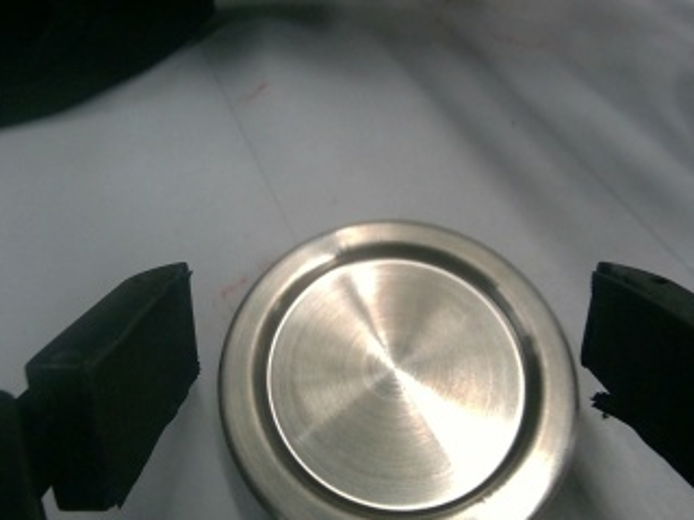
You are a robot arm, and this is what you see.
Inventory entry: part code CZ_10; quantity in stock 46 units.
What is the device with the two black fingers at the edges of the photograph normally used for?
It is normally used for grasping and holding objects.

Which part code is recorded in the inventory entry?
Part code CZ_10

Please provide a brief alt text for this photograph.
A round, silver-coloured metal object with a brushed finish rests on a pale surface near two black gripper fingers.

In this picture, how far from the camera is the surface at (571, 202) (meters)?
Its depth is about 0.139 meters.

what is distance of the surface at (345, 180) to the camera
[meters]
Around 0.145 meters.

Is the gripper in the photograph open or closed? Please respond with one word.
Open

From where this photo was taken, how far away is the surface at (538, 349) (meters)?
The depth is 0.094 meters.

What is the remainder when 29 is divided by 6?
The remainder is 5.

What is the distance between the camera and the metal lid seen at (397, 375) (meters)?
About 0.095 meters.

